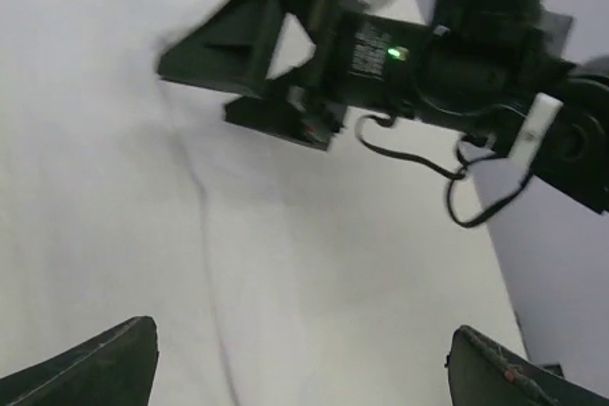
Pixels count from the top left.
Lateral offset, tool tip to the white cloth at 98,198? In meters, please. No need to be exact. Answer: About 0.16 meters left.
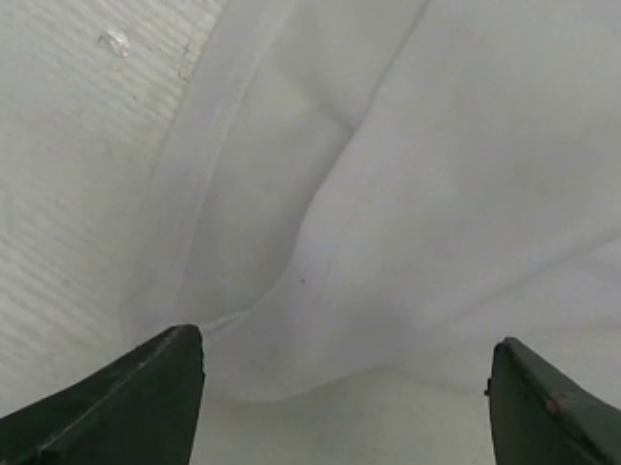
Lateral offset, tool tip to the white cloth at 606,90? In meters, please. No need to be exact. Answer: About 0.08 meters right.
